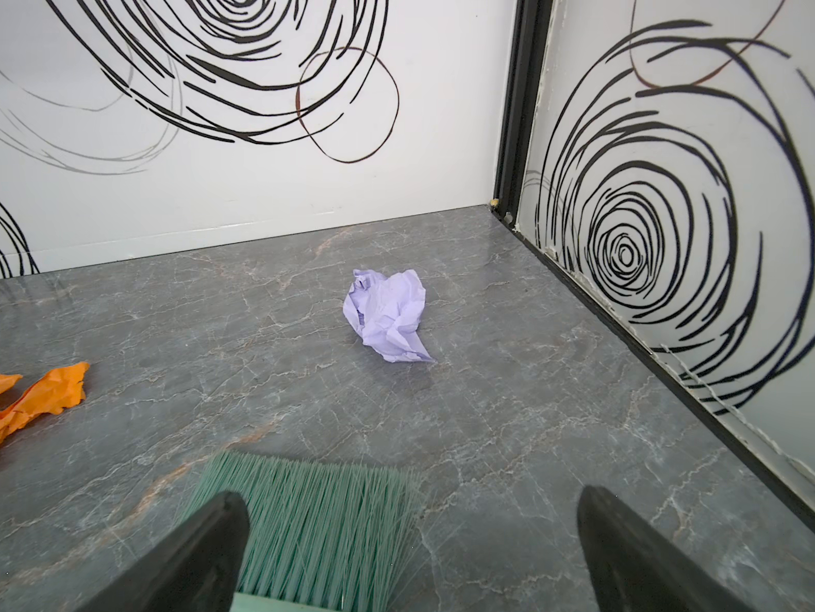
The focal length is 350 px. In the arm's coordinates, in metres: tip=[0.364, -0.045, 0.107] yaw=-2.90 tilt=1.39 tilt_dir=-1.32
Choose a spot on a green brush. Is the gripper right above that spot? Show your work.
Green brush: pixel (330, 514)
Where the gripper would land: below the picture
Offset right in the picture ≈ -0.046 m
Offset up in the picture ≈ 0.043 m
Picture right, in the arm's axes = (cos(yaw), sin(yaw)) = (cos(-2.90), sin(-2.90)) = (-0.971, -0.239)
Picture up, in the arm's axes = (-sin(yaw), cos(yaw)) = (0.239, -0.971)
Move = offset right × picture right + offset up × picture up = -0.046 × (-0.971, -0.239) + 0.043 × (0.239, -0.971) = (0.055, -0.031) m
New position = tip + move = (0.364, -0.045) + (0.055, -0.031) = (0.419, -0.076) m
Distance to move = √(0.055² + (-0.031)²) = 0.063 m
Lined up (within 0.02 m)? 0.063 ≥ 0.02, so no
